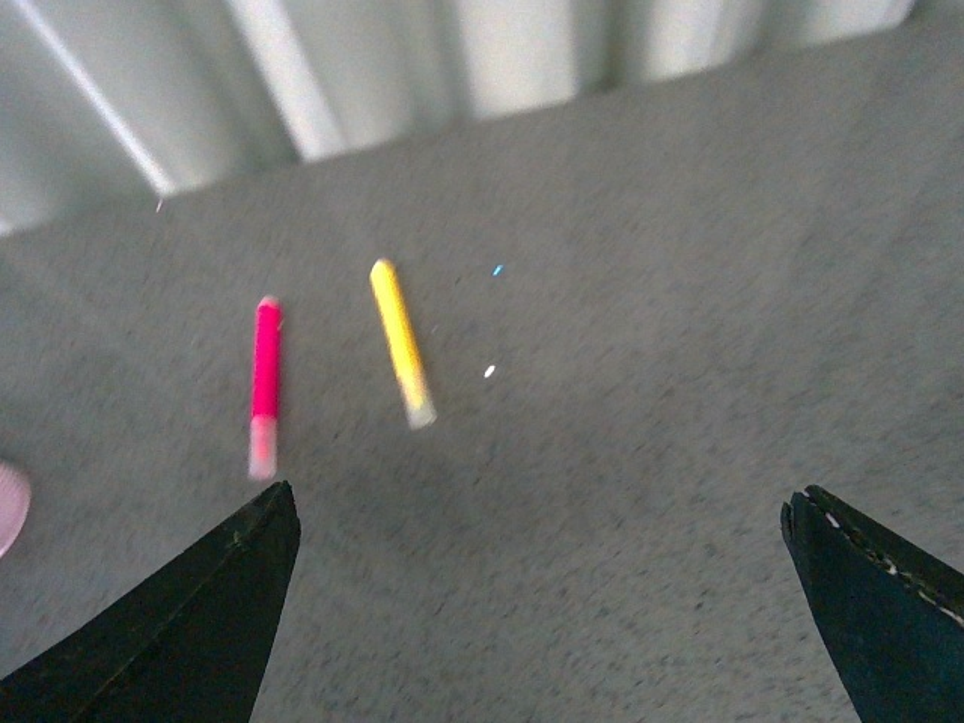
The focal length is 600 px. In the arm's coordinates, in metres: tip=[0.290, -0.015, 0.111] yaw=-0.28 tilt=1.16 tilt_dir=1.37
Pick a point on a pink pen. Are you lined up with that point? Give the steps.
Pink pen: pixel (262, 455)
Where the gripper would land if lowered straight down: (572, 692)
Error right in the image ≈ -0.177 m
Error up in the image ≈ 0.127 m
Image right, in the arm's axes = (cos(yaw), sin(yaw)) = (cos(-0.28), sin(-0.28)) = (0.961, -0.276)
Image up, in the arm's axes = (-sin(yaw), cos(yaw)) = (0.276, 0.961)
Move = error right · image right + error up · image up = -0.177 · (0.961, -0.276) + 0.127 · (0.276, 0.961) = (-0.135, 0.171) m
New position = tip + move = (0.290, -0.015) + (-0.135, 0.171) = (0.155, 0.156) m
Length of the move = √((-0.135)² + 0.171²) = 0.218 m
Lined up (within 0.02 m)? 0.218 ≥ 0.02, so no
